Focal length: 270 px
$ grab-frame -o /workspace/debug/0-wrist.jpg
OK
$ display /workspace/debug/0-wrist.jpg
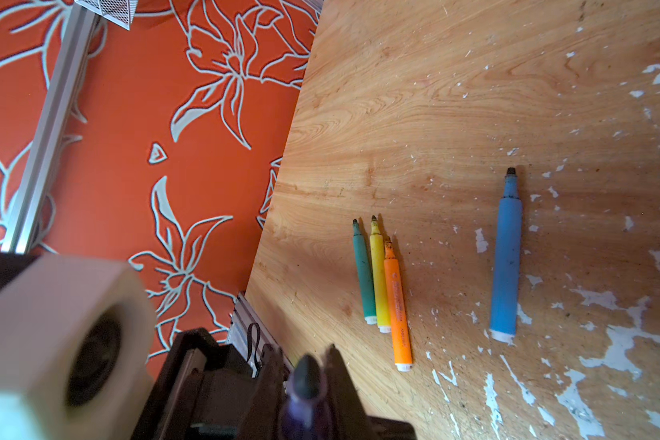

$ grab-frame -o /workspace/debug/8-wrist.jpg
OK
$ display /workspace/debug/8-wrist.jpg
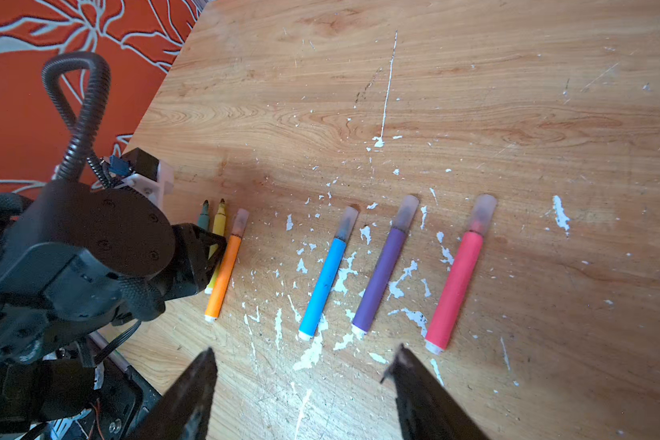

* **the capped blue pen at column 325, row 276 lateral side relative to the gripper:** right
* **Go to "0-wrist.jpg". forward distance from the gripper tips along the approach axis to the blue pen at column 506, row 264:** 97 mm
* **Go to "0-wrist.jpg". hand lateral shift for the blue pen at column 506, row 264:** right by 151 mm
